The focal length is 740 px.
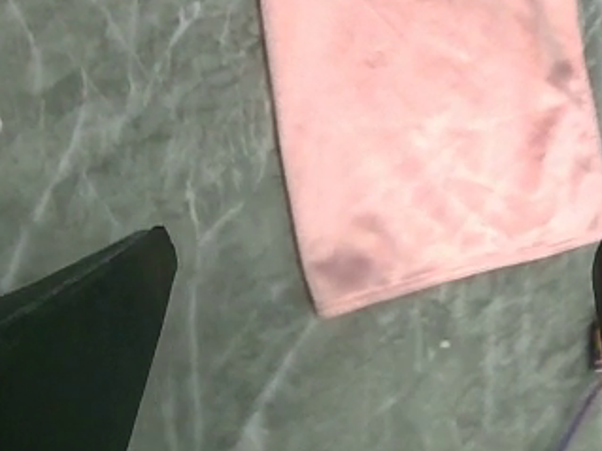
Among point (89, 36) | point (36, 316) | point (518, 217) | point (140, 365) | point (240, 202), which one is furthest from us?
point (518, 217)

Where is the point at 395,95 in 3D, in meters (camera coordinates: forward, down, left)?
(0.411, -0.073, -0.053)

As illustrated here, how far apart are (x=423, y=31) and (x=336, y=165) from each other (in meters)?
0.102

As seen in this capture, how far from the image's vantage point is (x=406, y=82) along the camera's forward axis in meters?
0.415

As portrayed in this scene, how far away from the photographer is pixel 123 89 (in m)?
0.342

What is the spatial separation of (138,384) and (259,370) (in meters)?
0.231

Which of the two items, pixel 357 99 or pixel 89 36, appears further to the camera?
pixel 357 99

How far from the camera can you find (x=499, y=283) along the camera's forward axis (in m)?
0.445

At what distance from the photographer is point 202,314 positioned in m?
0.357

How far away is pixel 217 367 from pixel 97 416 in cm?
23.8

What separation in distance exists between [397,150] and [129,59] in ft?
0.494

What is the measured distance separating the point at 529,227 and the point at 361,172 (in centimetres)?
12.7

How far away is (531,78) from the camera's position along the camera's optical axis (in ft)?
1.516

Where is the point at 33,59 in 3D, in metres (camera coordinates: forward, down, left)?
(0.325, -0.071, 0.112)

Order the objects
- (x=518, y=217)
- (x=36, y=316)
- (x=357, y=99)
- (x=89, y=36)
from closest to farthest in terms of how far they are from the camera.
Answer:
1. (x=36, y=316)
2. (x=89, y=36)
3. (x=357, y=99)
4. (x=518, y=217)

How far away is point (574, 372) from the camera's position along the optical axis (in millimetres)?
474

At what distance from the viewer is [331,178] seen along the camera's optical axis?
0.390 meters

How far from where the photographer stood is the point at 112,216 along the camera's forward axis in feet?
1.112

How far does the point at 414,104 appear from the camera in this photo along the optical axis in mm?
417

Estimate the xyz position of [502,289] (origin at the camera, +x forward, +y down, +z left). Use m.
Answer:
(0.446, 0.040, -0.124)

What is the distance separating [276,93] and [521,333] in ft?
0.705

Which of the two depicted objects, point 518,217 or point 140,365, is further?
point 518,217

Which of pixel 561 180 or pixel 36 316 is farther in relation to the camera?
pixel 561 180
